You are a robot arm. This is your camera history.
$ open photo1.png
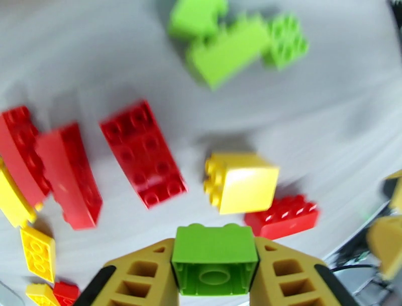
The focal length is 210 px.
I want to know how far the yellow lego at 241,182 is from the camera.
About 125 mm from the camera.

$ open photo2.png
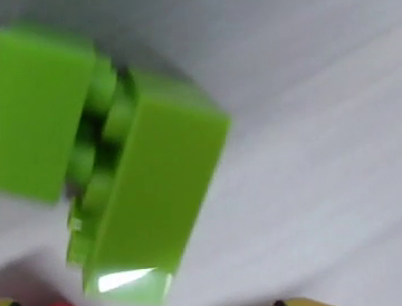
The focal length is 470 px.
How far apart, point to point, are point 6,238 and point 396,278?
Roughly 142 mm.

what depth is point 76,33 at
About 106 mm.

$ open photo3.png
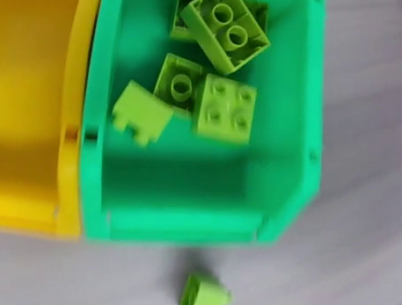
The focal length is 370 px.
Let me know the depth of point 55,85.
224 mm, roughly.

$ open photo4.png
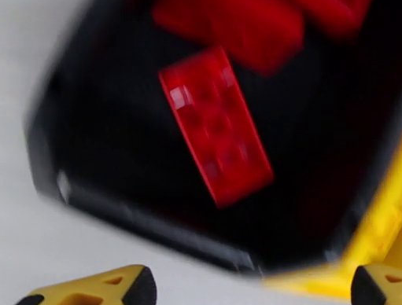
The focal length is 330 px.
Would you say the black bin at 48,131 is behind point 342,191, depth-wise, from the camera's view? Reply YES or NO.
NO

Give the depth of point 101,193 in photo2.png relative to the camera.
The depth is 88 mm.

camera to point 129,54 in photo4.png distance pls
155 mm from the camera.

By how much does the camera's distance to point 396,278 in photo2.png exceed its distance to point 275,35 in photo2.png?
Roughly 49 mm farther from the camera.

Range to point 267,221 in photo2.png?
It's 139 mm away.

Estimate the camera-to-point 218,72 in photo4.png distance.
Roughly 141 mm from the viewpoint.

